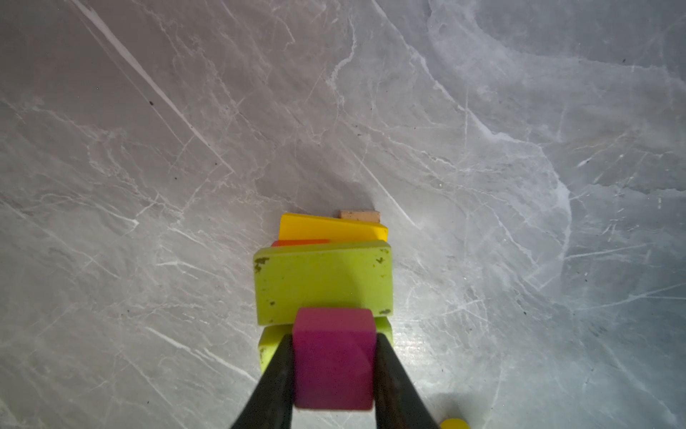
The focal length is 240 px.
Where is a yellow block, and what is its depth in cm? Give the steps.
Location: (301, 227)
Opposite edges: (280, 226), (387, 231)
Size in pixels = √((387 - 280)² + (231 - 226)²) = 107 px
Real size ≈ 6.0 cm
Depth = focal length × real size / size in pixels = 240 × 6.0 / 107 = 13.5 cm
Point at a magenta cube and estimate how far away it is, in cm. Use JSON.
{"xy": [334, 334], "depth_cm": 8.5}
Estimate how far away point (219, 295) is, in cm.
16.3
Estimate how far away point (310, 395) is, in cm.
8.5
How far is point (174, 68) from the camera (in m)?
0.150
